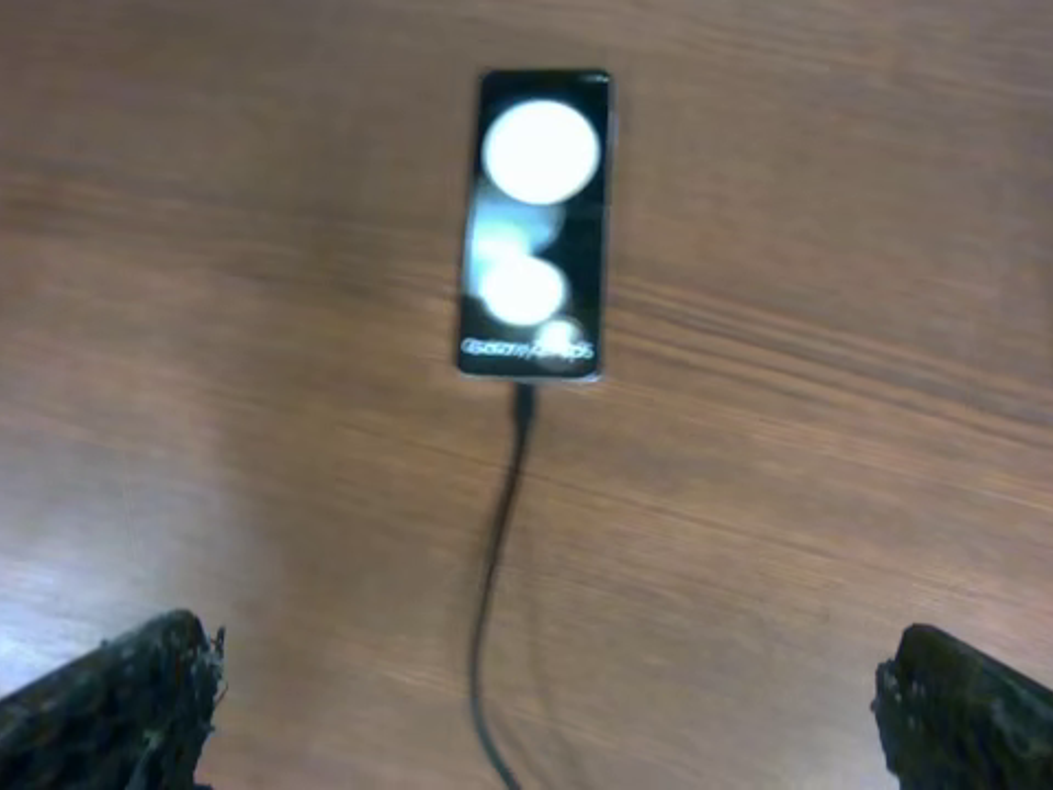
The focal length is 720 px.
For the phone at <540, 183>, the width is 7.0 centimetres.
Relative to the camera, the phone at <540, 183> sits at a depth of 35.9 centimetres.
